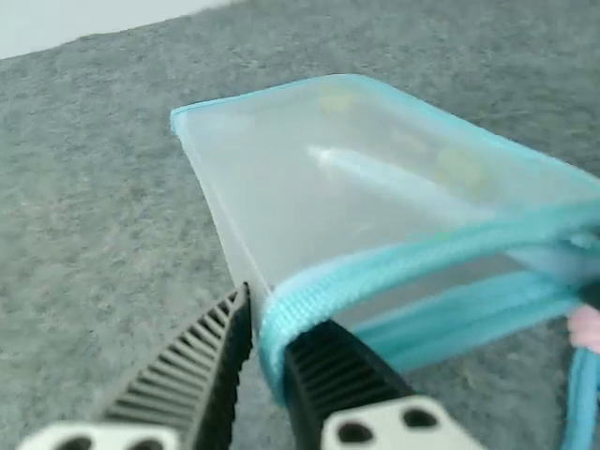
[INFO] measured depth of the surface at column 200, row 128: 25.2 centimetres
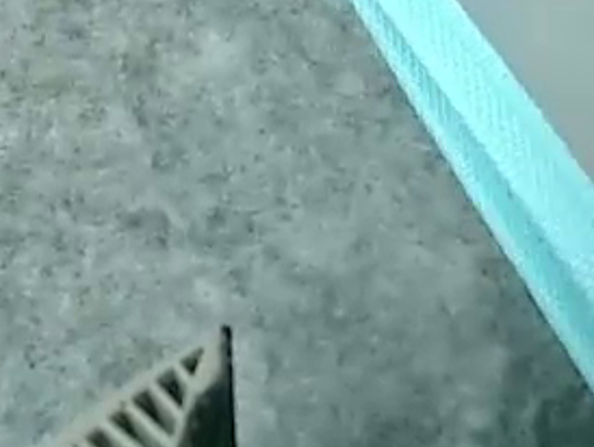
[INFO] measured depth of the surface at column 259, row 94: 17.5 centimetres
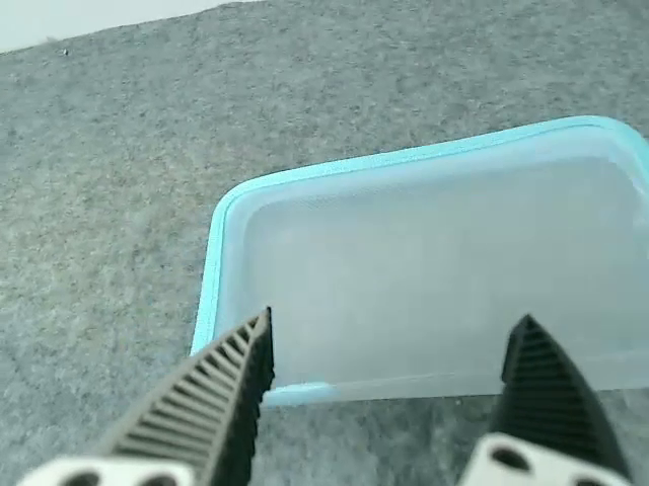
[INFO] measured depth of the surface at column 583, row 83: 26.9 centimetres
